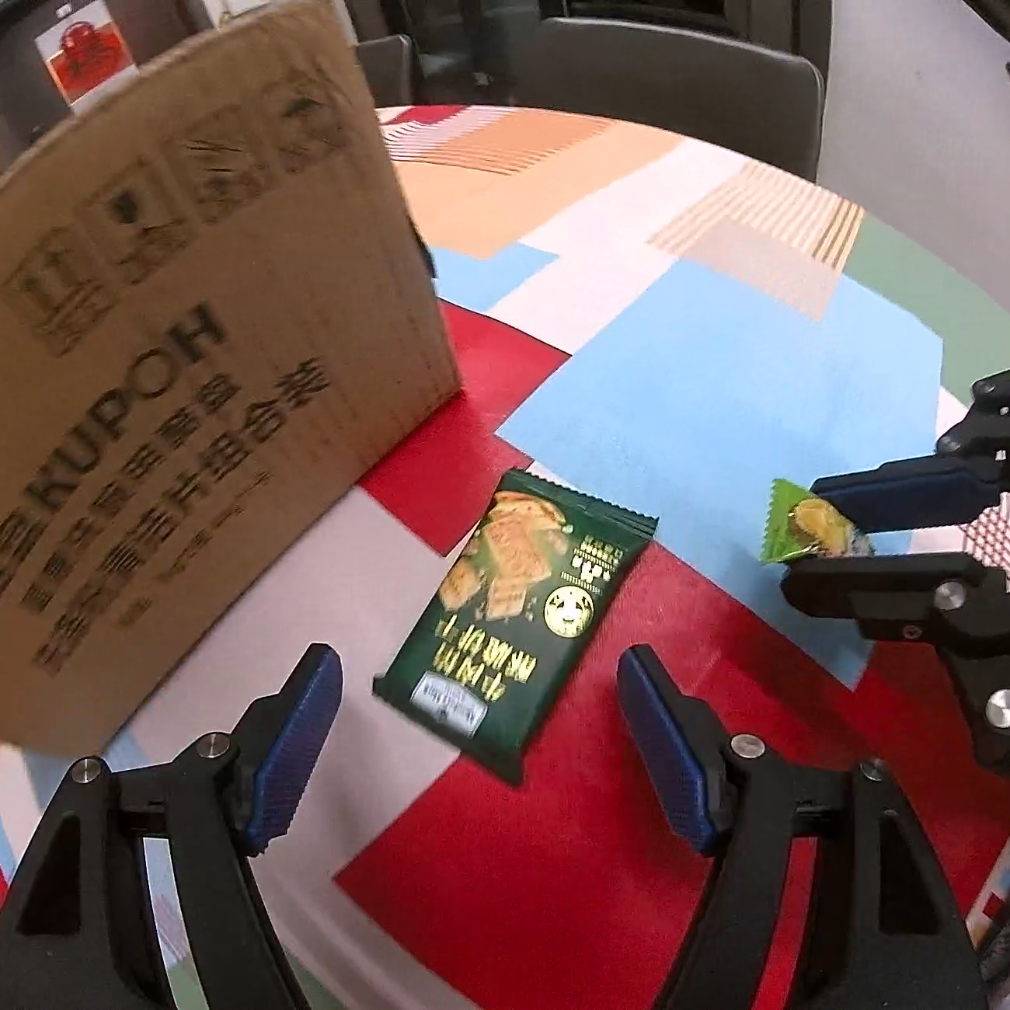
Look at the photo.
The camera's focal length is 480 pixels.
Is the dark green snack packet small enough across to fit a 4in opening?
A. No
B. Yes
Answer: B. Yes
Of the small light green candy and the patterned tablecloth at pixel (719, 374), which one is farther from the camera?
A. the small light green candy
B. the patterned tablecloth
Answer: B. the patterned tablecloth
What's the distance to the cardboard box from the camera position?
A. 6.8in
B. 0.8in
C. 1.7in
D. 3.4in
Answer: D. 3.4in
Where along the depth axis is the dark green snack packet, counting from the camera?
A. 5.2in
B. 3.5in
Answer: A. 5.2in
